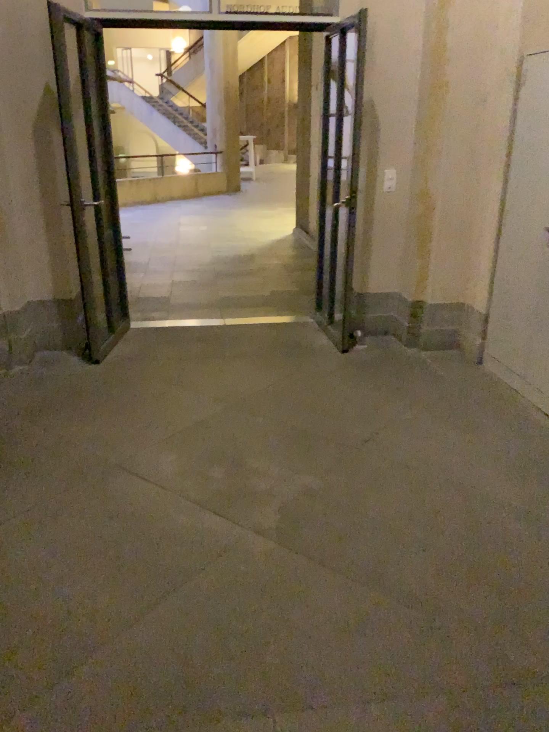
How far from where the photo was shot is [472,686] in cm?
175

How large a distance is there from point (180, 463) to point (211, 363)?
1284 millimetres

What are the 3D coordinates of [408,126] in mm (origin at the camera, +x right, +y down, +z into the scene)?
(893, -1529, 4012)

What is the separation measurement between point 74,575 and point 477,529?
5.06 feet

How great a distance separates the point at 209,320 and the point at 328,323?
3.20 feet

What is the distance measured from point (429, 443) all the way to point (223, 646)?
5.21 feet

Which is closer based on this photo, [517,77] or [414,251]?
[517,77]

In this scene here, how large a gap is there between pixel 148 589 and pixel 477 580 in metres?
1.15

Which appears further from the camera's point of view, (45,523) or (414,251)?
(414,251)

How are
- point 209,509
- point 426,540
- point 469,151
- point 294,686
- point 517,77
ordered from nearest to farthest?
point 294,686 → point 426,540 → point 209,509 → point 517,77 → point 469,151

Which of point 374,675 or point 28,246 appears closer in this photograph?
point 374,675

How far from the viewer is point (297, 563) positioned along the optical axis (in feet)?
7.36

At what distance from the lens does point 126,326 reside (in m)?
4.81

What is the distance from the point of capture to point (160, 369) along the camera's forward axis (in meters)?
4.01

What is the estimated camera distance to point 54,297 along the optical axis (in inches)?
168

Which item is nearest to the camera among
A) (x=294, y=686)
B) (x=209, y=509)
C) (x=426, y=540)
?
(x=294, y=686)

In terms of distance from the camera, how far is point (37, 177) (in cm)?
414

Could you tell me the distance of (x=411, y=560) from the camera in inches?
88.7

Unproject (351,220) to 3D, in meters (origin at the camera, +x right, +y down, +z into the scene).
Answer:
(0.58, -1.02, 4.53)

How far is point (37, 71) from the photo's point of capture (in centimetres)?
407

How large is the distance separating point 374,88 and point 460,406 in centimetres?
224

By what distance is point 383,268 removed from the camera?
4.47 meters

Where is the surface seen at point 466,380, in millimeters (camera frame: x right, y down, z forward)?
(1209, 140, 3822)
